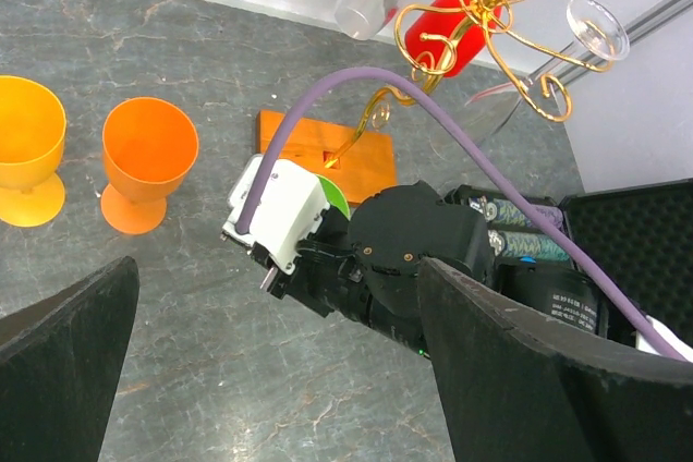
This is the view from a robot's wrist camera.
1. An arrow drawn on the photo from the orange cup at (148, 130) to the yellow-orange cup at (4, 121) points which way horizontally, right or left?
1. left
2. right
1
2. To pass between the orange cup at (148, 130) and the yellow-orange cup at (4, 121) without going around either, which side of the yellow-orange cup at (4, 121) should the fingers skim past, right or left?
1. left
2. right
2
